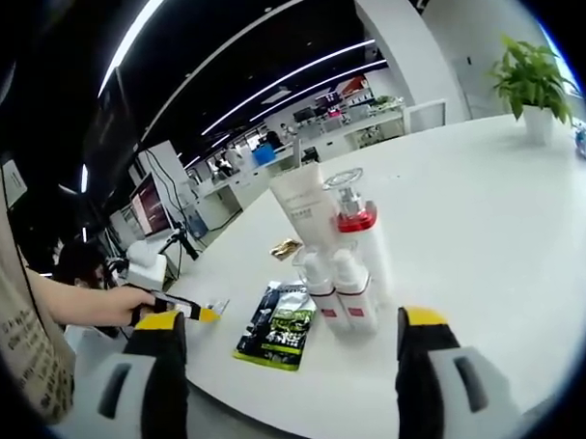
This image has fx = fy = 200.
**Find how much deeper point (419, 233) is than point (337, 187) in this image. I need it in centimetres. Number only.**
11.6

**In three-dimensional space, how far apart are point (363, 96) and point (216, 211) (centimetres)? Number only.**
479.5

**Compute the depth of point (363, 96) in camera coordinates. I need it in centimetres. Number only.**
458.6

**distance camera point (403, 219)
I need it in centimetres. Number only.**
35.3

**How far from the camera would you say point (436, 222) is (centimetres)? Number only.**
29.4

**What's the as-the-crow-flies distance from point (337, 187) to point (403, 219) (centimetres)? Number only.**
24.6

